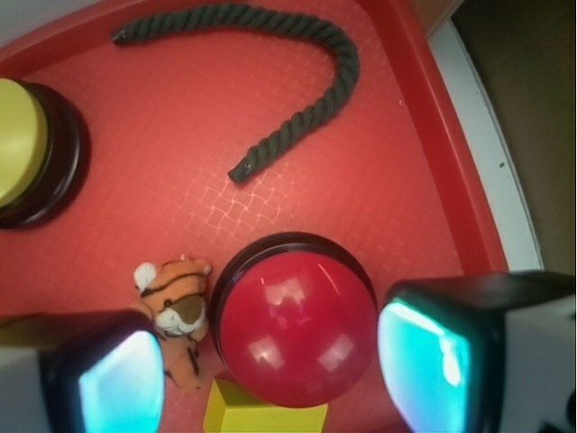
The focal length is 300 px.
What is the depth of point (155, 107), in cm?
16.8
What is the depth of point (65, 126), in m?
0.150
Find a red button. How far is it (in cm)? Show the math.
Position in the image: (296, 327)
Opposite edges: (293, 232), (293, 407)
Span in the image = 407 - 232 = 175 px
True span ≈ 7.9 cm
Depth = focal length · true span / span in the image = 300 · 7.9 / 175 = 13.5 cm
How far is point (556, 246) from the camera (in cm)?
16.6
